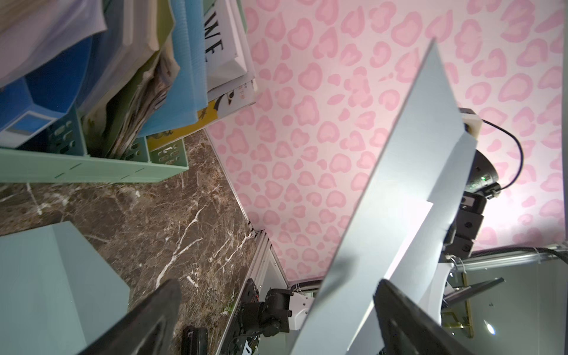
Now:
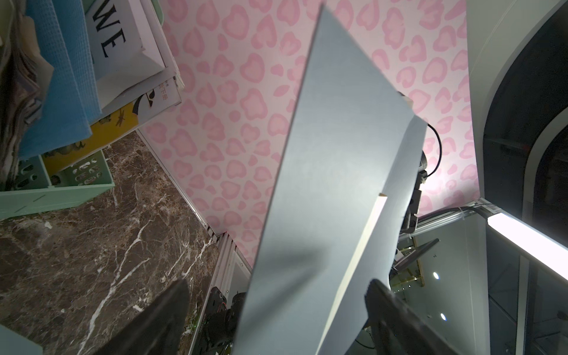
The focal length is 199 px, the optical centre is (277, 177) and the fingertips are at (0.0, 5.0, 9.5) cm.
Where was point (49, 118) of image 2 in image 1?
[167, 106]
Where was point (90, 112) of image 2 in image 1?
[199, 103]
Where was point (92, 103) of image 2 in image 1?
[201, 97]
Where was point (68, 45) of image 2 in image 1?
[191, 49]
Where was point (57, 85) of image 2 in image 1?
[178, 81]
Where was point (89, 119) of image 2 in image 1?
[197, 109]
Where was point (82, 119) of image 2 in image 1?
[192, 109]
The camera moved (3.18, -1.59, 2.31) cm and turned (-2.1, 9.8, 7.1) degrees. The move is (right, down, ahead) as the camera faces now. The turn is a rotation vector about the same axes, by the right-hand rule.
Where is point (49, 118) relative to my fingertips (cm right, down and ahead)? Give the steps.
Same point in image 1: (167, 106)
Lens distortion: small
Corrected for the turn = (167, 106) rotated by (2.1, -9.8, -7.1) degrees = (105, 107)
Disparity in x = 105 - 49 = 56 px
Pixels from centre = 105 - 277 = -172 px
Depth = (focal length · move right - pixels from centre · move ahead) / disparity = (199 · 3.18 - (-172) · 2.31) / 56 = (632.82 - (-397.32)) / 56 = 1030.14 / 56 = 18.4 cm
Right of the camera ≈ -21.2 cm
Down from the camera ≈ -5.1 cm
Offset = (right, down, depth) - fingertips = (-21.2, -5.1, 18.4) - (0.0, 5.0, 9.5) = (-21.2, -10.1, 8.9) cm
Between the fingers? no
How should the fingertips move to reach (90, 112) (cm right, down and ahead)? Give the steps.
Same point in image 1: (199, 103)
Lens distortion: small
Corrected for the turn = (199, 103) rotated by (2.1, -9.8, -7.1) degrees = (145, 101)
Disparity in x = 145 - 90 = 55 px
Pixels from centre = 145 - 277 = -132 px
Depth = (focal length · move right - pixels from centre · move ahead) / disparity = (199 · 3.18 - (-132) · 2.31) / 55 = (632.82 - (-304.92)) / 55 = 937.74 / 55 = 17.0 cm
Right of the camera ≈ -16.0 cm
Down from the camera ≈ -5.3 cm
Offset = (right, down, depth) - fingertips = (-16.0, -5.3, 17.0) - (0.0, 5.0, 9.5) = (-16.0, -10.3, 7.5) cm
Between the fingers? no
